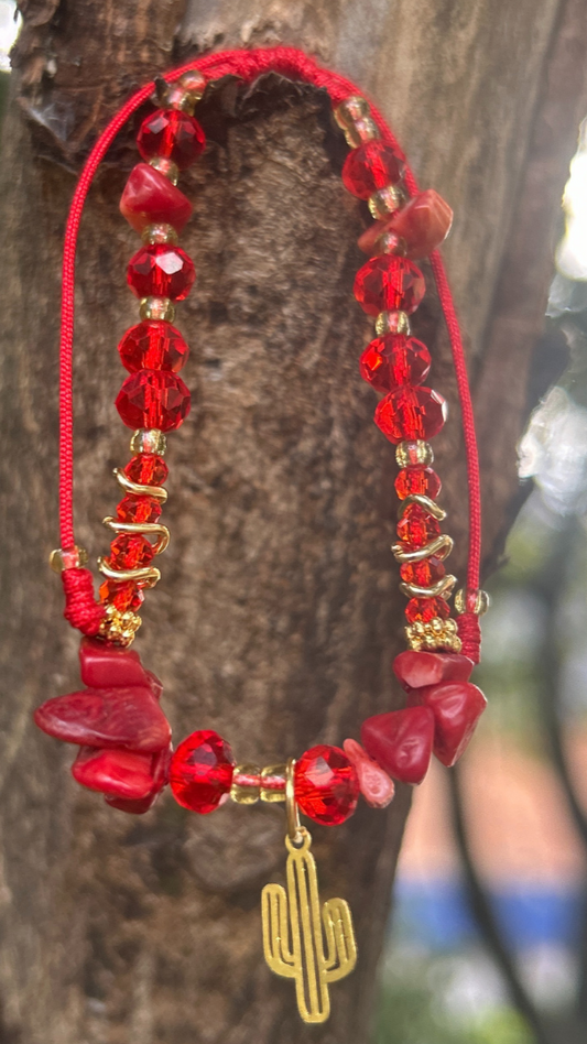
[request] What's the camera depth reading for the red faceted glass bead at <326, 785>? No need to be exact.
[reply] 9cm
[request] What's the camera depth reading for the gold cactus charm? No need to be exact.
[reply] 9cm
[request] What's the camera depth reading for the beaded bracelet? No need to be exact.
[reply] 9cm
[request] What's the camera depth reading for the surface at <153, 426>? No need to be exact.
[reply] 9cm
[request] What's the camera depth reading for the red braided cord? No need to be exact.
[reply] 9cm
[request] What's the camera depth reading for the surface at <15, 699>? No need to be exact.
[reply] 10cm
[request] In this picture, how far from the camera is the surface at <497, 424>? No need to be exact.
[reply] 11cm
